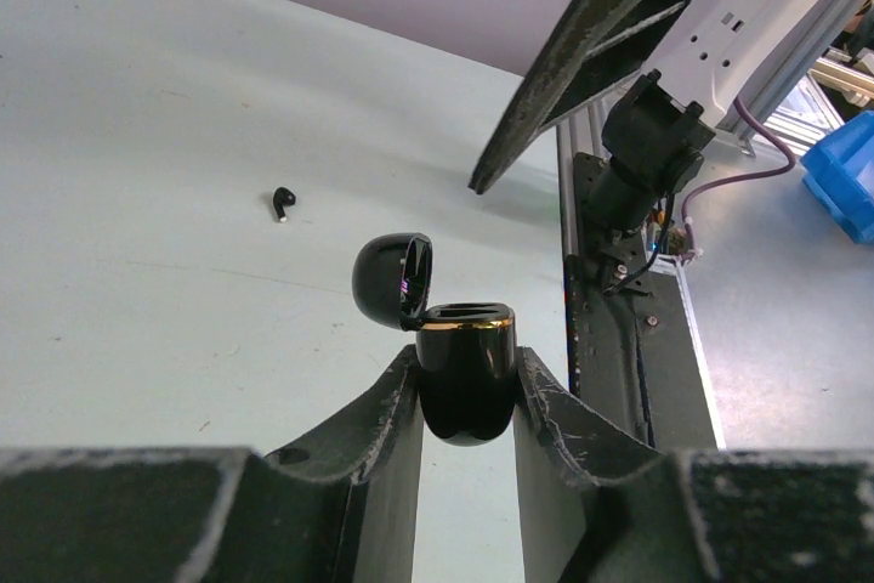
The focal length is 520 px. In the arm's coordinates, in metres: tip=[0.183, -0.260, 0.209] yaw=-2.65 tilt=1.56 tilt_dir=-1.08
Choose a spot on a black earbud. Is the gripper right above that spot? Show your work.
Black earbud: pixel (283, 201)
Spot straight below the gripper: (380, 544)
Error right in the picture ≈ -0.110 m
Error up in the picture ≈ 0.254 m
Picture right, in the arm's axes = (cos(yaw), sin(yaw)) = (cos(-2.65), sin(-2.65)) = (-0.882, -0.472)
Picture up, in the arm's axes = (-sin(yaw), cos(yaw)) = (0.472, -0.882)
Move = error right × picture right + error up × picture up = -0.110 × (-0.882, -0.472) + 0.254 × (0.472, -0.882) = (0.217, -0.172) m
Target = tip + move = (0.183, -0.260) + (0.217, -0.172) = (0.400, -0.432) m
Distance to move = √(0.217² + (-0.172)²) = 0.277 m
Lined up (within 0.02 m)? 0.277 ≥ 0.02, so no
